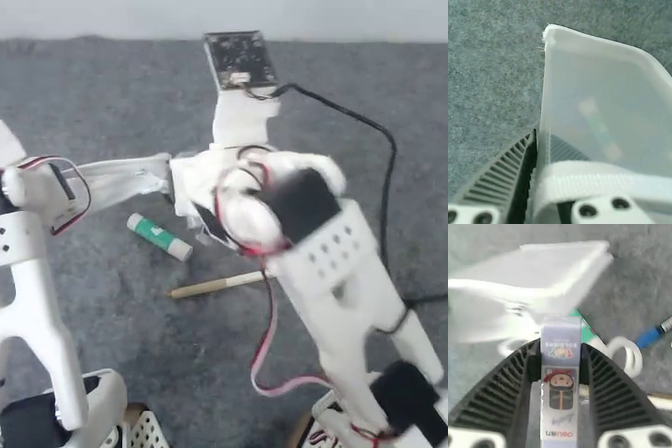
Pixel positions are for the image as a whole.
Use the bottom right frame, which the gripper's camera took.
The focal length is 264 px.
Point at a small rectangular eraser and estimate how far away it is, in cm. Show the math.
Pixel: (559, 368)
Edges: (541, 382), (578, 382)
Apparent size = 578 - 541 = 37 px
True size: about 1.8 cm
Depth = focal length * true size / apparent size = 264 * 1.8 / 37 = 12.8 cm
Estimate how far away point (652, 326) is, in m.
0.305
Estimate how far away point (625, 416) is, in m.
0.087
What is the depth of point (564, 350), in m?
0.122
